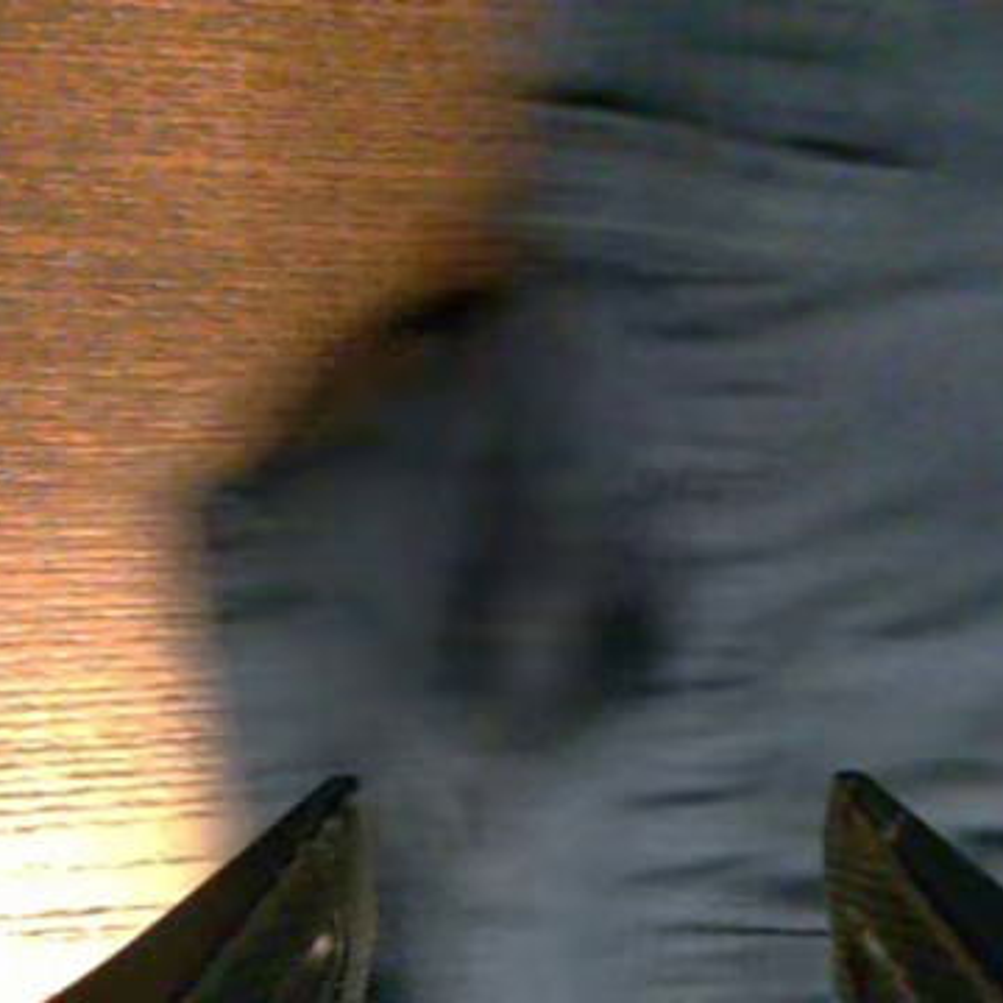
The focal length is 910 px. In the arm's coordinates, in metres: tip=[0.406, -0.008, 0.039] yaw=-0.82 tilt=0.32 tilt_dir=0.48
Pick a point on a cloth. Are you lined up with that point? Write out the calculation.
Cloth: pixel (931, 463)
Going straight down, the gripper lands at: (570, 669)
Offset right in the image ≈ 0.057 m
Offset up in the image ≈ 0.033 m
Image right, in the arm's axes = (cos(yaw), sin(yaw)) = (cos(-0.82), sin(-0.82)) = (0.682, -0.731)
Image up, in the arm's axes = (-sin(yaw), cos(yaw)) = (0.731, 0.682)
Move = offset right * image right + offset up * image up = 0.057 * (0.682, -0.731) + 0.033 * (0.731, 0.682) = (0.063, -0.019) m
Target = tip + move = (0.406, -0.008) + (0.063, -0.019) = (0.469, -0.027) m
Distance to move = sqrt(0.063^2 + (-0.019)^2) = 0.066 m
Lined up (within 0.02 m)? 0.066 >= 0.02, so no
